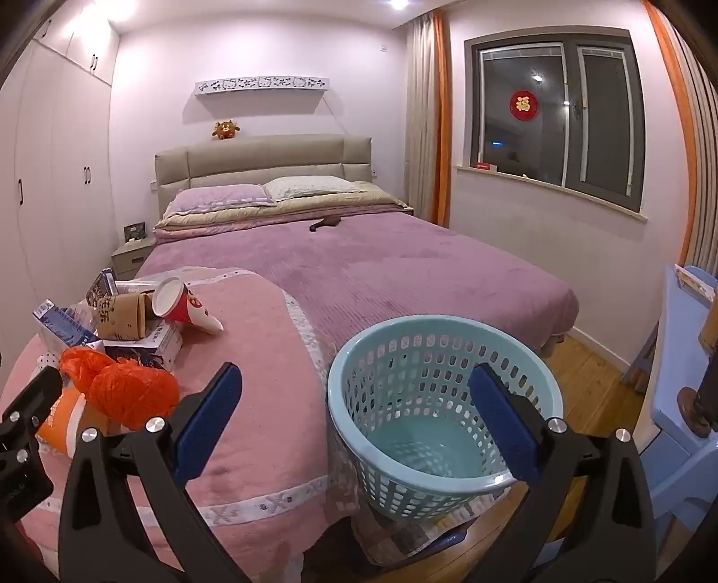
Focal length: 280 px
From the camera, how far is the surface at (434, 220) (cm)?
I'd estimate 238.3 cm.

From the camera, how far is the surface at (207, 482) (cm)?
I'd estimate 14.8 cm.

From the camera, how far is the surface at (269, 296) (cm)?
I'd estimate 38.6 cm.

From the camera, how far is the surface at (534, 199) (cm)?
I'd estimate 151.5 cm.

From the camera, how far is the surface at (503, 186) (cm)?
I'd estimate 172.9 cm.

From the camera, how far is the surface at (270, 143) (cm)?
I'd estimate 190.7 cm.

